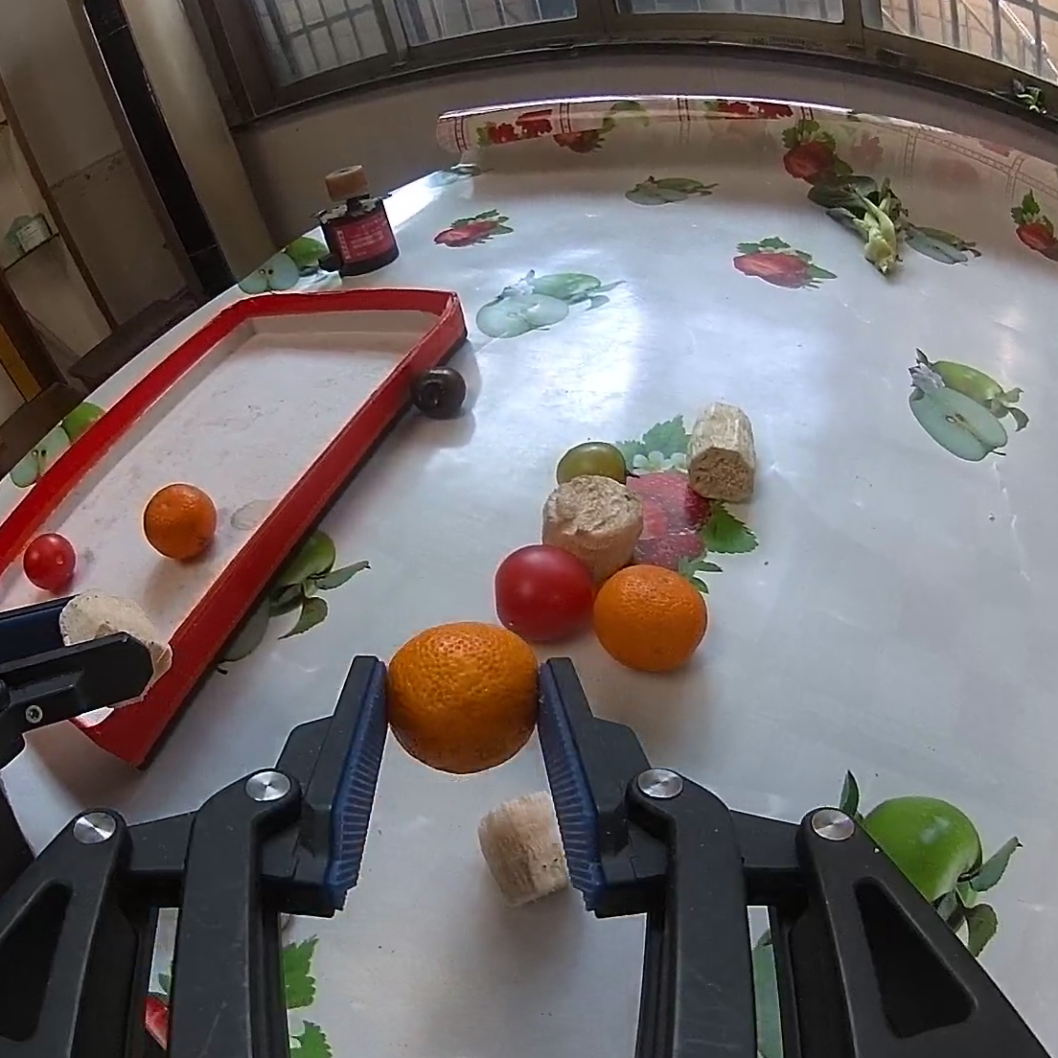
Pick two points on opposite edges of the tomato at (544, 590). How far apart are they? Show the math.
Physical size: about 3.1 cm
Edges: (544, 545), (544, 641)
Size in the image = 641 - 545 = 96 px
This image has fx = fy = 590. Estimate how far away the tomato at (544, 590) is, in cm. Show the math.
Distance = focal length * physical size / size in the image = 590 * 3.1 / 96 = 19.1 cm
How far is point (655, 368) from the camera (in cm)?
28.8
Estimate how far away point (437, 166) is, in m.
1.515
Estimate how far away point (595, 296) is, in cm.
35.3
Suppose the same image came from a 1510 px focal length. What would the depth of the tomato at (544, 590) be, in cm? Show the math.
Distance = focal length * physical size / size in the image = 1510 * 3.1 / 96 = 48.8 cm
